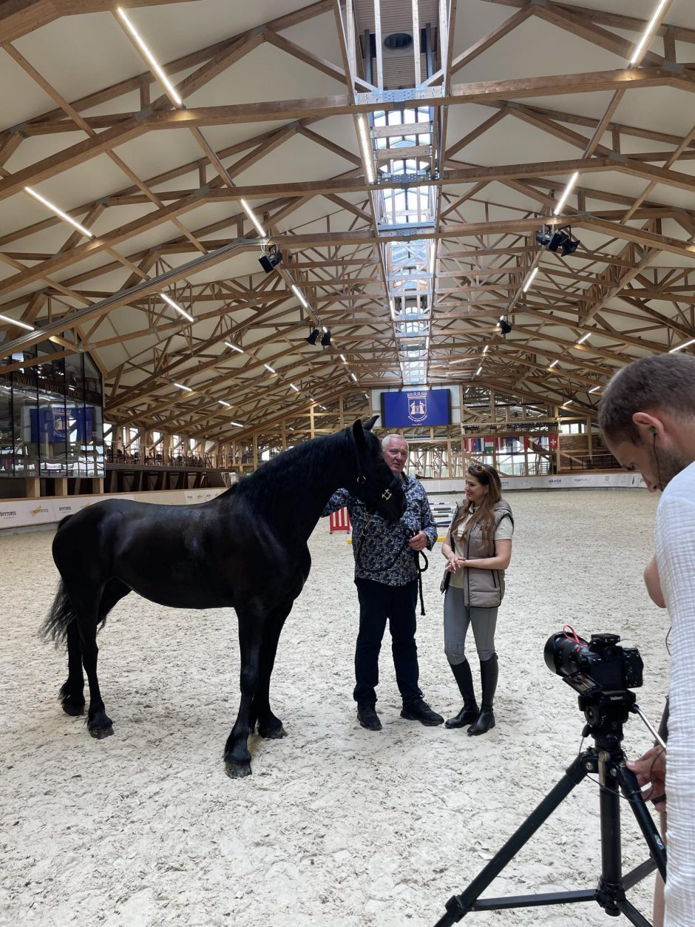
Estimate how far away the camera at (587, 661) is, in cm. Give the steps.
Edge pixels: (543, 656), (643, 671)
Real size ≈ 21.1 cm
Apparent size = √((643 - 543)² + (671 - 656)²) = 101 px
Focal length ≈ 580 px
Depth = focal length · real size / apparent size = 580 · 21.1 / 101 = 121.2 cm
